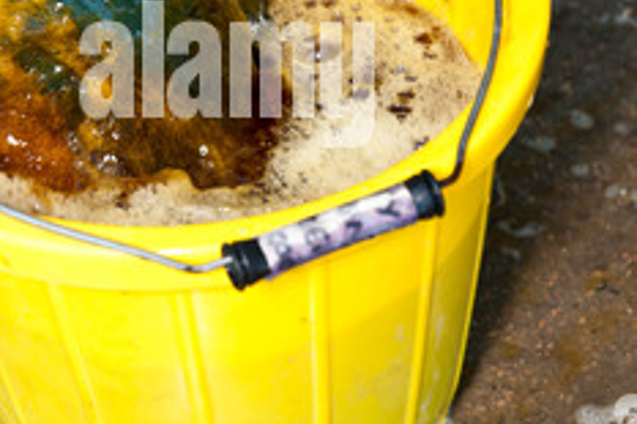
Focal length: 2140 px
What's your best estimate of how long the handle grip is? Answer in a sentence.

I'd put the handle grip at 3.6 inches.

Tell me the distance from the viewpoint to the handle grip. Tell me briefly.

About 33.6 inches from the camera.

